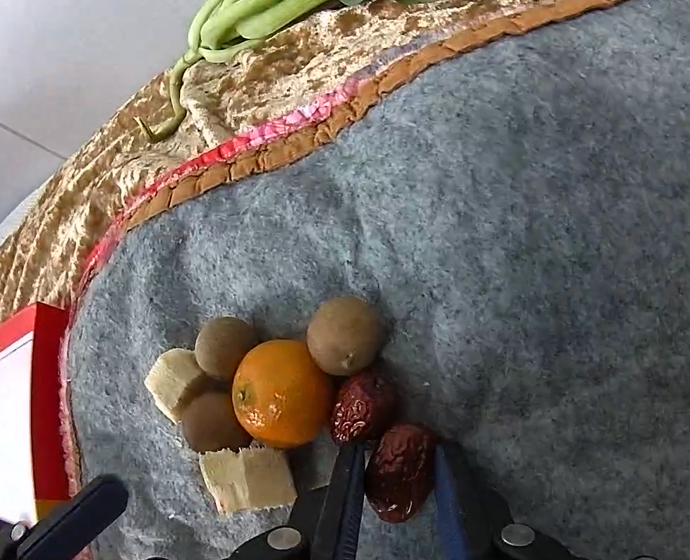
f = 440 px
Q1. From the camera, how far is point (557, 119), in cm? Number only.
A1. 10.6

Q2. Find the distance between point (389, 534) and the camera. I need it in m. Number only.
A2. 0.110

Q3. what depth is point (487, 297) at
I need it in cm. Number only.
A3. 10.8

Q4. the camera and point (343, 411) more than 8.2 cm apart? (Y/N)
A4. Y.

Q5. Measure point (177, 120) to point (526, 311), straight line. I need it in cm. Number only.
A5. 22.9

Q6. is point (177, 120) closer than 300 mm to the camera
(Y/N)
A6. Y.

